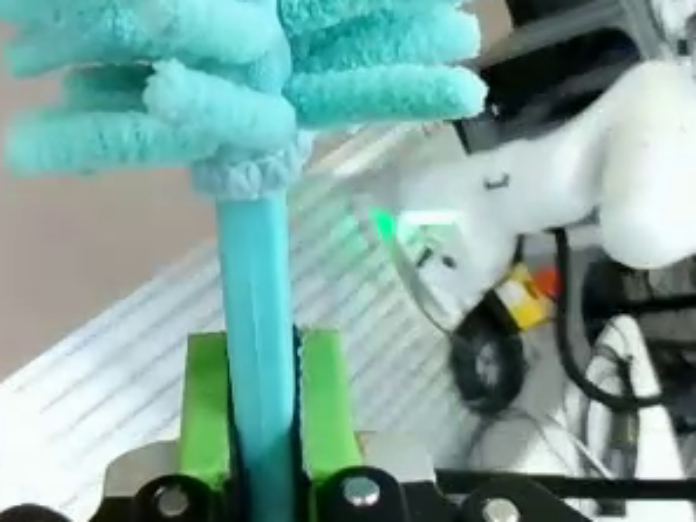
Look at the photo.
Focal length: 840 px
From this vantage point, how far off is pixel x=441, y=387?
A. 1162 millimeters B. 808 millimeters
A
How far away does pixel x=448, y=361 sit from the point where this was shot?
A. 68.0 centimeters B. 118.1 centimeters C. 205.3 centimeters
B
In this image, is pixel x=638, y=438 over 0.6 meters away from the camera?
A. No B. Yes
B
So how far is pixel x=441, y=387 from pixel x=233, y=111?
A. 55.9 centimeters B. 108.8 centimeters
B
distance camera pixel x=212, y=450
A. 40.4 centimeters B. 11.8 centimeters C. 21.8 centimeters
B
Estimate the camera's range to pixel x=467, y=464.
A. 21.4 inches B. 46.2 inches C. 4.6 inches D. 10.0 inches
B
